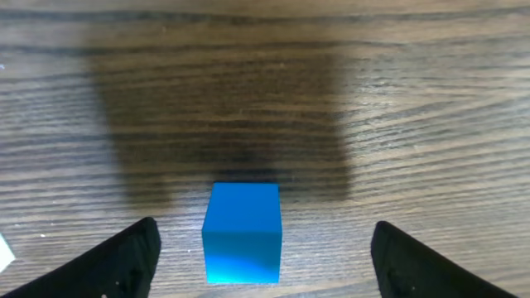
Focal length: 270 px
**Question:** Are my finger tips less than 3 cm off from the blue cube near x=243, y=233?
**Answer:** Yes.

